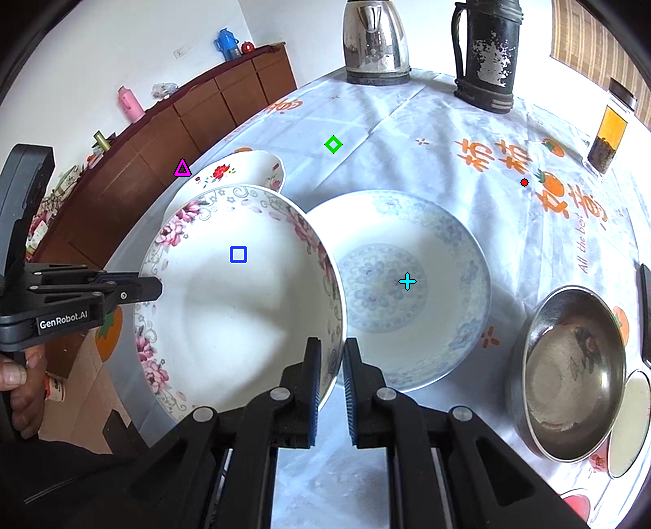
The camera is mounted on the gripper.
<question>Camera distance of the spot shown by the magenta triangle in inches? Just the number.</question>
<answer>61.2</answer>
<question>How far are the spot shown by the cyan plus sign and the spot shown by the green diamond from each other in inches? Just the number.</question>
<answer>9.5</answer>
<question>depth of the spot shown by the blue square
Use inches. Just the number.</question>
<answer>6.6</answer>
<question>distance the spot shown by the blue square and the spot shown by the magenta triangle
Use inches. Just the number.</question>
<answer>76.8</answer>
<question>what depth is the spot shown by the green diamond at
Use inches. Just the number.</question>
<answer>12.9</answer>
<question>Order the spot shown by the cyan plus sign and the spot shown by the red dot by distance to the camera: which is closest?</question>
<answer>spot shown by the cyan plus sign</answer>
